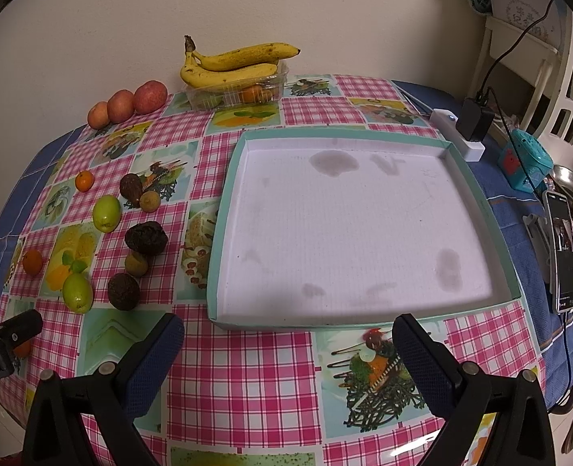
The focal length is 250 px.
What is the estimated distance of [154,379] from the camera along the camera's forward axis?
67 millimetres

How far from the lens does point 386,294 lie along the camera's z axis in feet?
0.645

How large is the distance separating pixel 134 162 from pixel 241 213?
22.7cm

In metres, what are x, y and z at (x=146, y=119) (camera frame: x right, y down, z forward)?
(-0.291, -0.239, 0.415)

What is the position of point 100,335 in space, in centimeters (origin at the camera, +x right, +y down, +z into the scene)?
(-18.8, 10.0, 17.9)

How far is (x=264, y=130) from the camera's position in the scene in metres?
0.292

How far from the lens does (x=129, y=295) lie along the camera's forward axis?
0.184m

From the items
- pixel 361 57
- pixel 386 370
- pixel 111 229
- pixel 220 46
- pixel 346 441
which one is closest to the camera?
pixel 346 441

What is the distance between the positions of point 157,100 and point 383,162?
0.453 m

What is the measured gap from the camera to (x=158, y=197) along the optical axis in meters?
0.256

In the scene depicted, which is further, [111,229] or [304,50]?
[304,50]

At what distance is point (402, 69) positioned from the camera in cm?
44.9

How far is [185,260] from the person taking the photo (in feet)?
0.745

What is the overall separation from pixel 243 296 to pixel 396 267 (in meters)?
0.139

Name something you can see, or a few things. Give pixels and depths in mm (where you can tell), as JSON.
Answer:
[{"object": "bright food-picture tablecloth", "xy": [247, 371], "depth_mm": 167}, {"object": "phone", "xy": [563, 250]}]

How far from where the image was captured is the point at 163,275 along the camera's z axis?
0.218 m

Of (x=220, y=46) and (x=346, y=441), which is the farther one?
(x=220, y=46)

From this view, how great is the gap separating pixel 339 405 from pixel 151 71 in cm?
68.3
